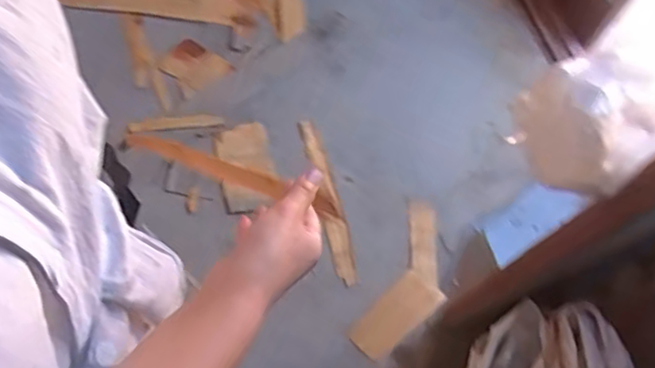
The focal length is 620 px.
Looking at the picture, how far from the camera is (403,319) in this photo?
1.464 metres

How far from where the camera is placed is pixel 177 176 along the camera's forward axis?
5.035ft

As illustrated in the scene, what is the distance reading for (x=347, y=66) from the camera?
1757mm

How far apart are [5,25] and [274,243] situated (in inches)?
9.29

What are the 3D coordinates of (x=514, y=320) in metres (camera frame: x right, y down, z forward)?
(0.344, 0.251, 1.138)

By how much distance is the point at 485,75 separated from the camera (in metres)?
1.772

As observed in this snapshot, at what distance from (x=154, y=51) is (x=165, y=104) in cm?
17.0

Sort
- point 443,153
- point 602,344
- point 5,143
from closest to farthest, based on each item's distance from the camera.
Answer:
point 5,143 → point 602,344 → point 443,153

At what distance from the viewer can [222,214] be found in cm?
154.4

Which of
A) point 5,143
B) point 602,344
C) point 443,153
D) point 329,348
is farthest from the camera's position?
point 443,153

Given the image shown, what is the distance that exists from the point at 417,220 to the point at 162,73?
0.803m

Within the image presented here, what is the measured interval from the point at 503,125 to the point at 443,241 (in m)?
0.373

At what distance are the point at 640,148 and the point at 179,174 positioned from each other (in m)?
1.126

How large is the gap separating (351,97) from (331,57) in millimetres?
125

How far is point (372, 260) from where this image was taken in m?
1.534

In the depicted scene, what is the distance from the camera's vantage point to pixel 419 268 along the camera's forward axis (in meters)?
1.516

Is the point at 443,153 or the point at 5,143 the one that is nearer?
the point at 5,143

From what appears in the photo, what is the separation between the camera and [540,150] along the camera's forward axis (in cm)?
68.1

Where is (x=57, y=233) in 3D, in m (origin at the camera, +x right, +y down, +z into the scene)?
(-0.126, 0.023, 0.291)

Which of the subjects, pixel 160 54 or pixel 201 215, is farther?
pixel 160 54

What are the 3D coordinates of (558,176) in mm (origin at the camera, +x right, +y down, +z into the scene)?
(247, -8, 667)

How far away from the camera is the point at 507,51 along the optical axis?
5.842 ft

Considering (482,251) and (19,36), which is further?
(482,251)
